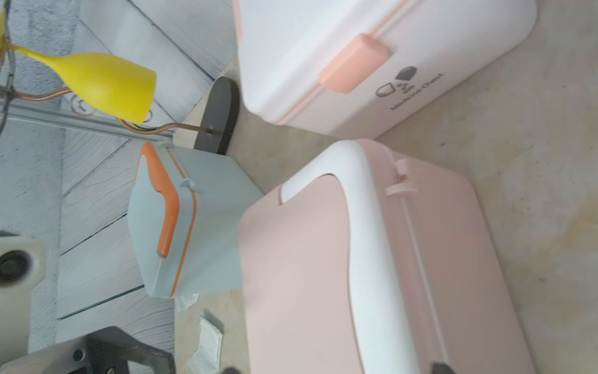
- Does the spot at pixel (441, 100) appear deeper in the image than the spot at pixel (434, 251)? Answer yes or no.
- yes
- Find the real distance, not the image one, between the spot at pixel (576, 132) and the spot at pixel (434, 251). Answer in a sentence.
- From the spot at pixel (576, 132) to the spot at pixel (434, 251) it is 5.6 inches.
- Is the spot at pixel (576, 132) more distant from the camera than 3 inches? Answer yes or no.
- yes
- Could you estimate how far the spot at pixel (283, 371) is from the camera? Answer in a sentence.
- Looking through the camera, the spot at pixel (283, 371) is about 8.4 inches away.
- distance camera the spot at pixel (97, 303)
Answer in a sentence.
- The camera sees the spot at pixel (97, 303) at a depth of 31.7 inches.
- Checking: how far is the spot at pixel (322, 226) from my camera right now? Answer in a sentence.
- From where the picture was taken, the spot at pixel (322, 226) is about 7.6 inches away.
